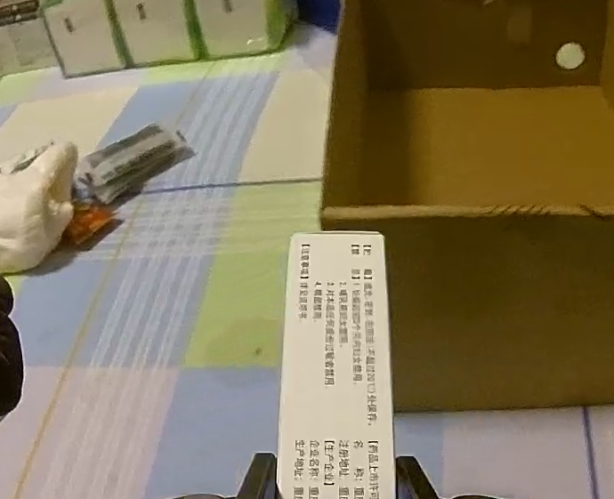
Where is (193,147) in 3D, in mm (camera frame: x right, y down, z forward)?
(-95, -87, 552)

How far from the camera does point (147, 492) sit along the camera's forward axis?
0.32 m

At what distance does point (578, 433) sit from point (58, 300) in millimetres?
338

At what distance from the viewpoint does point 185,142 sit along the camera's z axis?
537 mm

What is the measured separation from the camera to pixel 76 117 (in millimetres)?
627

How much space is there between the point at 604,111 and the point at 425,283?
34.4 cm

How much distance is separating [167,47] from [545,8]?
376mm

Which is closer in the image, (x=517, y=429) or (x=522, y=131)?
(x=517, y=429)

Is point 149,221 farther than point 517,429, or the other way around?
point 149,221

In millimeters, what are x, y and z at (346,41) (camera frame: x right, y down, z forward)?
(23, -129, 397)

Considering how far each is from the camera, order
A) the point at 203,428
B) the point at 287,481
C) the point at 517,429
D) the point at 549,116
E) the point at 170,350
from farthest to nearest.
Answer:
the point at 549,116
the point at 170,350
the point at 203,428
the point at 517,429
the point at 287,481

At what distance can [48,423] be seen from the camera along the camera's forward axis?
1.166 feet

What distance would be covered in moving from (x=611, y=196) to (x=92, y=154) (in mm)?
398

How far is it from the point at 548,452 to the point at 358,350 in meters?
0.21

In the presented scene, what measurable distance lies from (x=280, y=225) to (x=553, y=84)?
28.0 centimetres

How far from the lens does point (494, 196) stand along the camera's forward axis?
452 mm

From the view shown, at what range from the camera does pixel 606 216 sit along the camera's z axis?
235 mm

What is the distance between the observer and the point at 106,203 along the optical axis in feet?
1.66

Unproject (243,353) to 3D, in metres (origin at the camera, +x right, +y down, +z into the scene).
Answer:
(-0.037, 0.059, 0.378)

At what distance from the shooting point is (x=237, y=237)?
0.46 metres

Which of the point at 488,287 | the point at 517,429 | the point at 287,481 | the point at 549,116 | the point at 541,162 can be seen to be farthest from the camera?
the point at 549,116

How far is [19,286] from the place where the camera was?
0.45 meters
